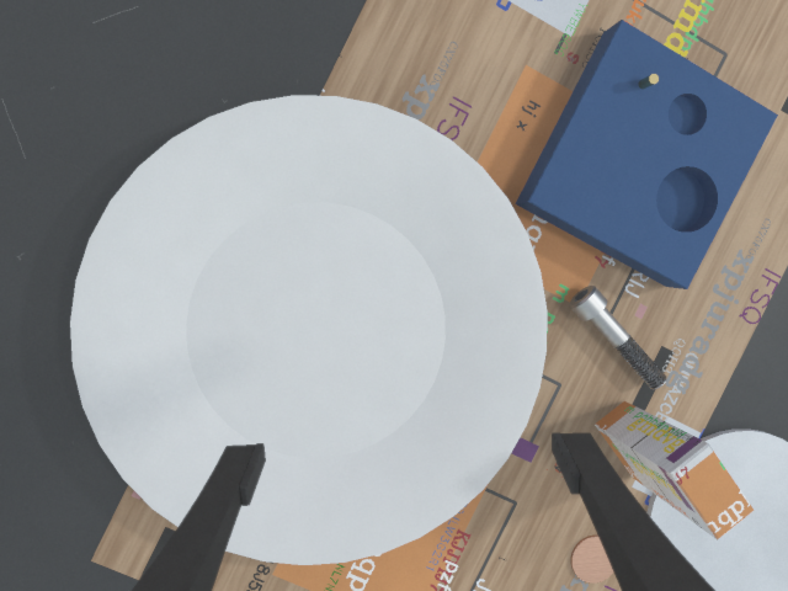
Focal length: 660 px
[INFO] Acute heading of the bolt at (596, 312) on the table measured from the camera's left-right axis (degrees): 47 deg
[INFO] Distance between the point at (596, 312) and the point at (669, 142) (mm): 84 mm
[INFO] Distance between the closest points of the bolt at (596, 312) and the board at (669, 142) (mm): 18 mm
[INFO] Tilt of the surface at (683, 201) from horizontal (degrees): 0 deg
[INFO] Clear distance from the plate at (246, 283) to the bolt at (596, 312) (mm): 18 mm
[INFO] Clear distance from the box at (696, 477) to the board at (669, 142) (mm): 60 mm
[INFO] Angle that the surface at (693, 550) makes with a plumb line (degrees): 90 deg
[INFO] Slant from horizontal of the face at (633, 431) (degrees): 90 deg
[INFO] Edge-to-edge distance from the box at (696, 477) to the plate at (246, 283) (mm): 40 mm
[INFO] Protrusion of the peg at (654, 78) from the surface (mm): 10 mm
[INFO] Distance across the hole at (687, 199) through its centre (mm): 30 mm
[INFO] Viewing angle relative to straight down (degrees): 8 deg
